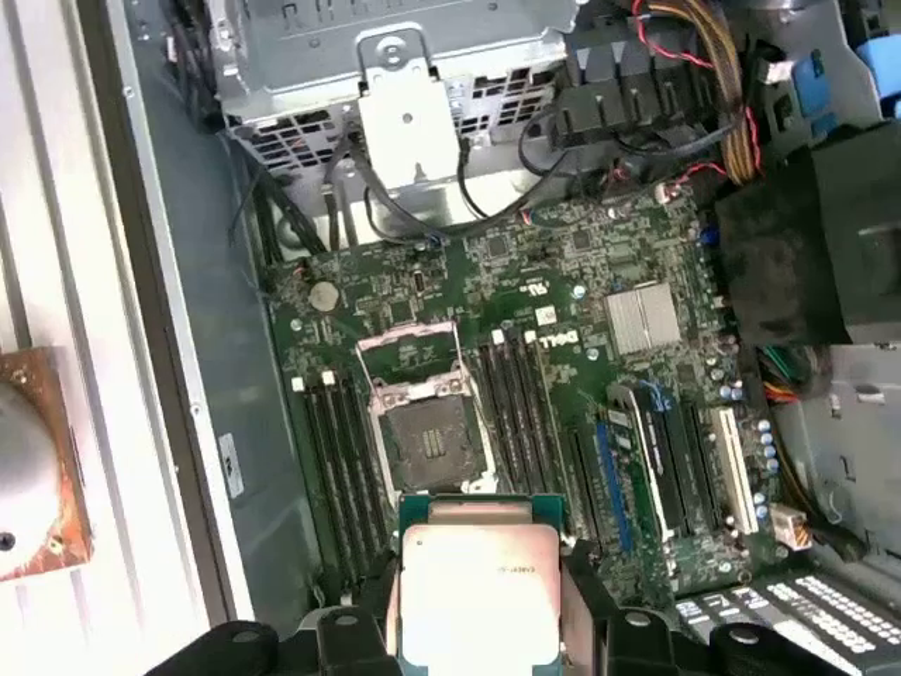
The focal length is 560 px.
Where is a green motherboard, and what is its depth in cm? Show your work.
Location: (549, 352)
Endpoints: (303, 465), (751, 378)
Apparent span = sqrt((751 - 303)^2 + (465 - 378)^2) = 456 px
Physical span: about 31.2 cm
Depth = focal length * physical span / apparent span = 560 * 31.2 / 456 = 38.3 cm
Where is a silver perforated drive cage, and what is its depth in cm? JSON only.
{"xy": [299, 62], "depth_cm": 30.5}
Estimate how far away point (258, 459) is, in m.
0.30
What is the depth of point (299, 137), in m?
0.33
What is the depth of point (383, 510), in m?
0.38
